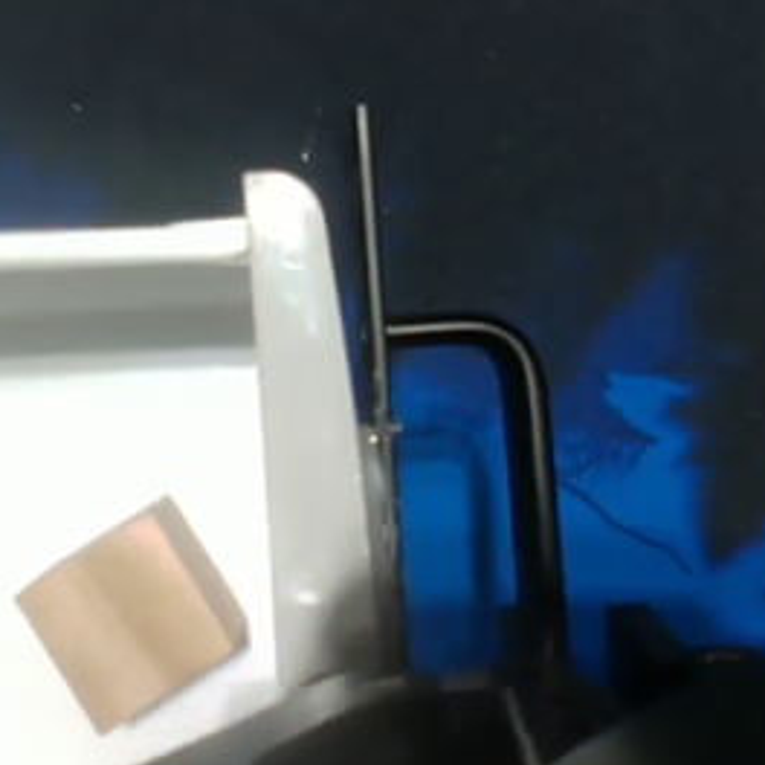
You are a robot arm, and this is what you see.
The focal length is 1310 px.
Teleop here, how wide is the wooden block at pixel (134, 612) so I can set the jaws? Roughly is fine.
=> 3cm
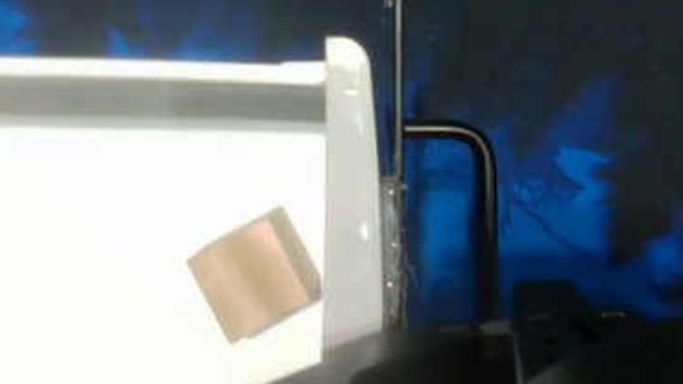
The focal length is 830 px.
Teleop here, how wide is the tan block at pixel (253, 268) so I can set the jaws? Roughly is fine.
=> 4cm
